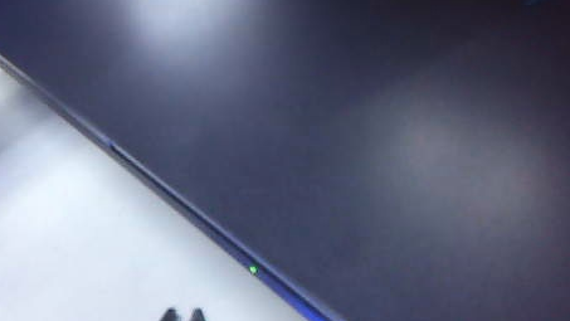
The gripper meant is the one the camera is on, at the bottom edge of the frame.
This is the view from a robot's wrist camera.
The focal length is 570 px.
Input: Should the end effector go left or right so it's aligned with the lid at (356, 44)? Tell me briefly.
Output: Right, I think.
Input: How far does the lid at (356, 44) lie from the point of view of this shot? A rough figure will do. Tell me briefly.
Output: 6 inches or so.
